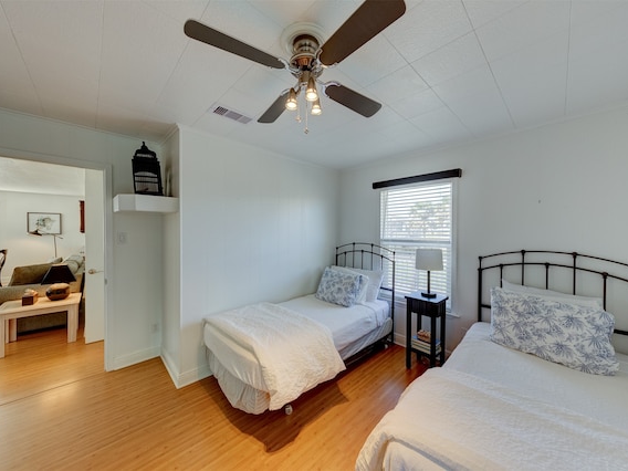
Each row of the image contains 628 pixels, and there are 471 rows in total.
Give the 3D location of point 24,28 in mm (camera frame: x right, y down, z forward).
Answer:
(-1459, -1052, 1337)

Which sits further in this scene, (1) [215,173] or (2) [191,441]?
(1) [215,173]

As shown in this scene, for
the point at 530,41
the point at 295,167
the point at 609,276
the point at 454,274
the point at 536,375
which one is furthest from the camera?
the point at 295,167

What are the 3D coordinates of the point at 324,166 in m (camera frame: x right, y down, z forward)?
(0.17, -1.06, 3.82)

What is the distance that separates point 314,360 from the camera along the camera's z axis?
6.69 feet

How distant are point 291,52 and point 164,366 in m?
3.21

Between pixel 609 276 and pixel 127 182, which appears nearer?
pixel 609 276

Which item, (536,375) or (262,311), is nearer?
(536,375)

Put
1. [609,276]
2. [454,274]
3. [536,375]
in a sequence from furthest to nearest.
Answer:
[454,274], [609,276], [536,375]

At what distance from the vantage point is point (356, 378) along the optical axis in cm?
256

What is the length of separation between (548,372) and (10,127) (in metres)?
4.60

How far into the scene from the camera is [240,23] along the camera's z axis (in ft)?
4.10

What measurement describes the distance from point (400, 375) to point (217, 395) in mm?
1827

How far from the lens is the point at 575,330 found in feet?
5.54

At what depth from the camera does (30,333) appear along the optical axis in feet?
12.2

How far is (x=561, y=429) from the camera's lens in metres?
1.05

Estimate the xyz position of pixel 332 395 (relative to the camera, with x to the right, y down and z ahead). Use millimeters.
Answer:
(177, 1479, 2314)

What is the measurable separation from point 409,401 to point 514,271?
75.8 inches

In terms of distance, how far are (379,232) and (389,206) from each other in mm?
395

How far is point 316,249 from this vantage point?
12.4 ft

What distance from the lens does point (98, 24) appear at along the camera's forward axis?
1301 millimetres

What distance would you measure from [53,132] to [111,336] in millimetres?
2074

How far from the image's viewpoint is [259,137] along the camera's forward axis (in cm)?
273
